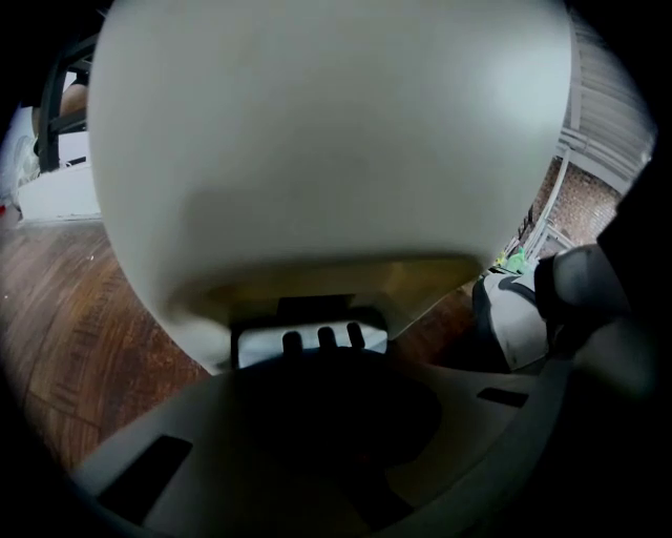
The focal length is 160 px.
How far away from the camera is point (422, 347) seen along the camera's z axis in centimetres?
16.3

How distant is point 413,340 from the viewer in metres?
0.164
